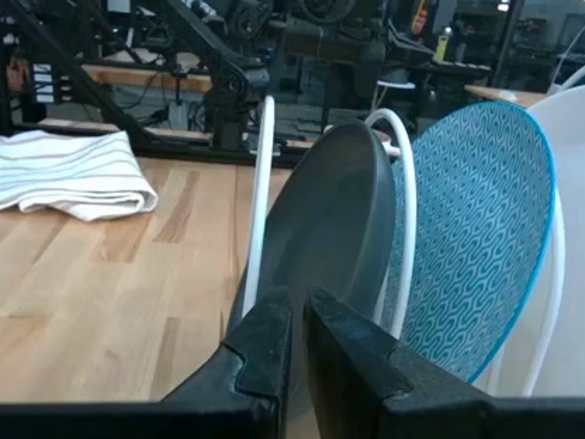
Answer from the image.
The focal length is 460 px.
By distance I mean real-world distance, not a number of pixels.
Give me the direct distance from pixel <314, 379> to pixel <208, 44>. Roughly is fine. Don't use digits.
=> sixty-six centimetres
Can you tell me whether pixel <474, 256> or pixel <232, 377> is closer to the camera?
=> pixel <232, 377>
camera distance: pixel <457, 215> less than pixel <208, 44>? Return a boolean.
=> true
Work out how far pixel <314, 379> is from the camera's viewpoint. Roughly is fine. Don't use digits.
=> nine centimetres
Give me the depth of pixel <166, 239>. Roughly is fine. Don't use digits.
=> forty-nine centimetres
Any idea how far pixel <166, 239> is from pixel <474, 256>? Roughly is fine. Don't use digits.
=> thirty-four centimetres
Depth of pixel <573, 103> from the viewer? Roughly is fine. Don't use digits.
=> twenty-nine centimetres
